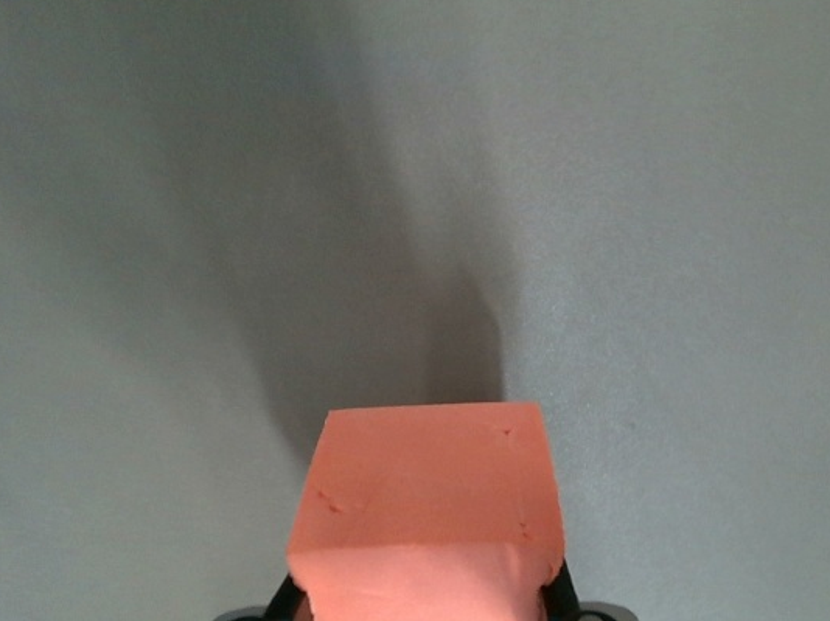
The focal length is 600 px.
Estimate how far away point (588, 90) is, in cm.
17.7
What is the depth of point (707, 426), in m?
0.221
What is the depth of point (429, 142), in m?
0.180
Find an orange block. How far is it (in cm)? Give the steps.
Pixel: (428, 542)
Opposite edges: (291, 568), (562, 560)
Span in the image = sqrt((562 - 291)^2 + (568 - 560)^2) = 271 px
True span: about 5.6 cm
Depth = focal length * true span / span in the image = 600 * 5.6 / 271 = 12.4 cm
